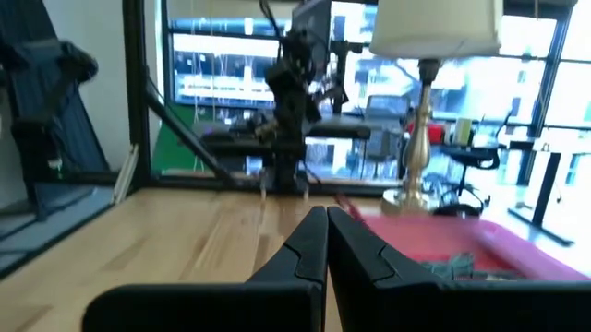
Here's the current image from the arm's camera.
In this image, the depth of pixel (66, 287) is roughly 0.38 m.
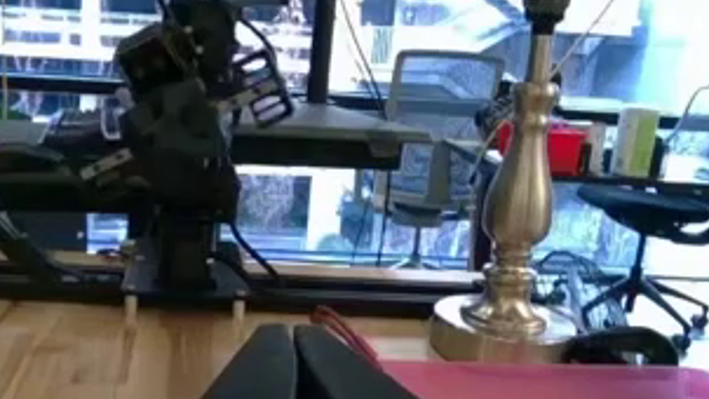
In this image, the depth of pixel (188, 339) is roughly 0.67 m.
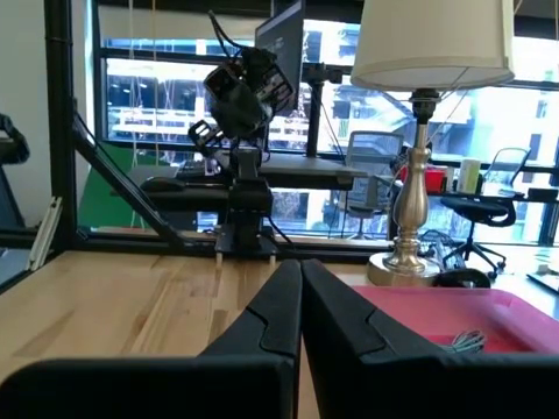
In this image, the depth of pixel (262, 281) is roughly 0.67 m.
